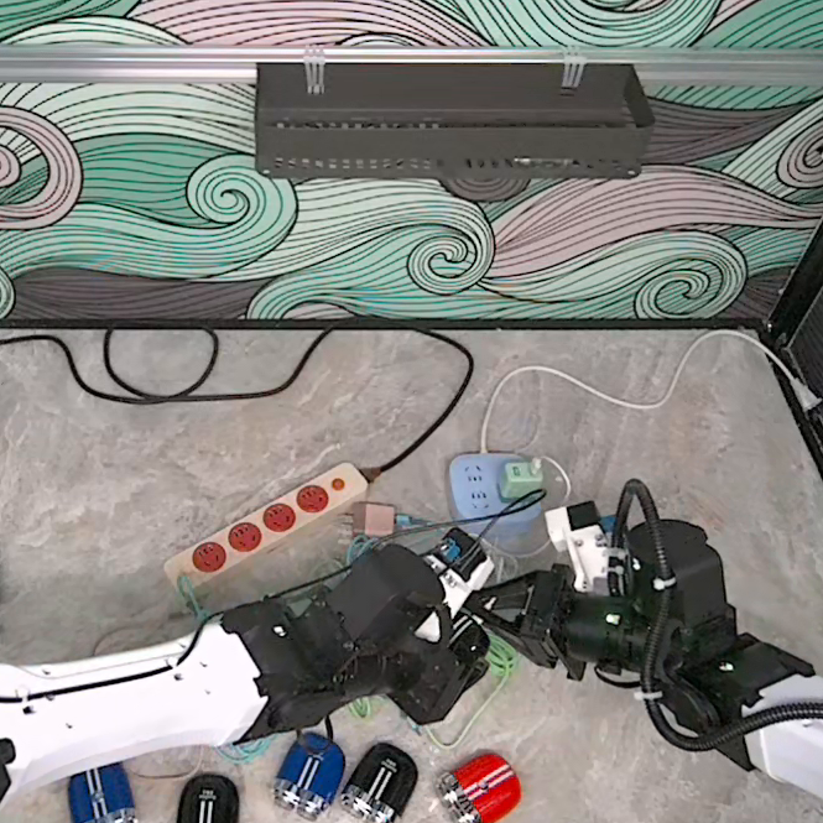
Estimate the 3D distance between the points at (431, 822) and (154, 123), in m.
0.800
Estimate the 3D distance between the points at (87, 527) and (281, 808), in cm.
38.4
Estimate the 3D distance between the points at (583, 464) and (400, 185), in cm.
40.9
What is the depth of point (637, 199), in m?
1.131
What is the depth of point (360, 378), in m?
1.183
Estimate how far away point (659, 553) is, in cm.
66.3
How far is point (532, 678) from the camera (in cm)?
91.6
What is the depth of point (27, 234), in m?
1.160
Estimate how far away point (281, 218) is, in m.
1.158
